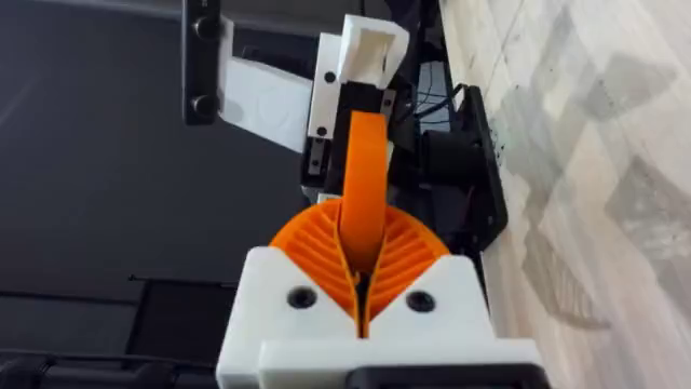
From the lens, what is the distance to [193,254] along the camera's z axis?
2143 millimetres

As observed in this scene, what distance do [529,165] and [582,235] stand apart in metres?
0.092

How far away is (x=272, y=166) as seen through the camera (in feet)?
8.200

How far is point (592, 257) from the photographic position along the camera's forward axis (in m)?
0.258

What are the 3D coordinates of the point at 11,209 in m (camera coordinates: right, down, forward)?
(-1.890, 0.114, 2.198)

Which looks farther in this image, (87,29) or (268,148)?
(87,29)

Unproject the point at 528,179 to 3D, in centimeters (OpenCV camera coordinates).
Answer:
(15.6, -0.8, 34.6)

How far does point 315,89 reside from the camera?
27.6 cm

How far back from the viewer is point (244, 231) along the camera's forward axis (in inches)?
88.14

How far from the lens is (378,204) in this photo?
146 millimetres

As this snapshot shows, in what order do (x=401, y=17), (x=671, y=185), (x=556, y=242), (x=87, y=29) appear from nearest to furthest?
1. (x=671, y=185)
2. (x=556, y=242)
3. (x=401, y=17)
4. (x=87, y=29)

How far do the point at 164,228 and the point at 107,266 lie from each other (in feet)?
1.088

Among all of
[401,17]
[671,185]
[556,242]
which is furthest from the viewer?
[401,17]

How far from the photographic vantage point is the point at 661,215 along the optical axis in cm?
20.9

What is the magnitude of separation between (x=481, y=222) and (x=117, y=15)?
11.616 ft

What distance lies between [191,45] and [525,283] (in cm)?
33.9

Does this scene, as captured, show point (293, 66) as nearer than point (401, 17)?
Yes

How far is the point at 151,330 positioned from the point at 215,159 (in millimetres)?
1119

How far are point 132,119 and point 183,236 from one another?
946 mm

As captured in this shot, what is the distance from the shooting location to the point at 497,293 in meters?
0.383

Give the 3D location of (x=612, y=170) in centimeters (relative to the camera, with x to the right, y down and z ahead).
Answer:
(16.4, -1.2, 24.7)

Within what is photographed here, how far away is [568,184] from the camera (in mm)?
290

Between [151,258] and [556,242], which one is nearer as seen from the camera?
[556,242]
